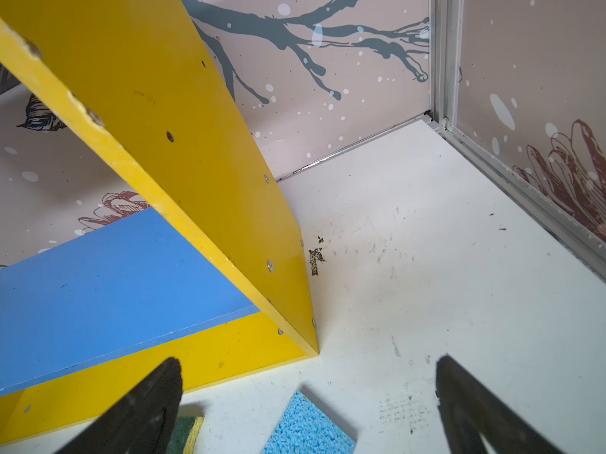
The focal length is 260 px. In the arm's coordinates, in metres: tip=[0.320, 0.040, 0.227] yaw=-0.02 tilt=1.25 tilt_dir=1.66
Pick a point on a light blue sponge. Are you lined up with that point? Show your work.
Light blue sponge: at (306, 432)
Where the gripper would land, going straight down: (380, 442)
Offset right in the image ≈ -0.071 m
Offset up in the image ≈ 0.008 m
Image right, in the arm's axes = (cos(yaw), sin(yaw)) = (cos(-0.02), sin(-0.02)) = (1.000, -0.020)
Image up, in the arm's axes = (-sin(yaw), cos(yaw)) = (0.020, 1.000)
Move = offset right × image right + offset up × image up = -0.071 × (1.000, -0.020) + 0.008 × (0.020, 1.000) = (-0.071, 0.009) m
Target = tip + move = (0.320, 0.040) + (-0.071, 0.009) = (0.249, 0.049) m
Length of the move = √((-0.071)² + 0.009²) = 0.072 m
Lined up (within 0.02 m)? 0.072 ≥ 0.02, so no
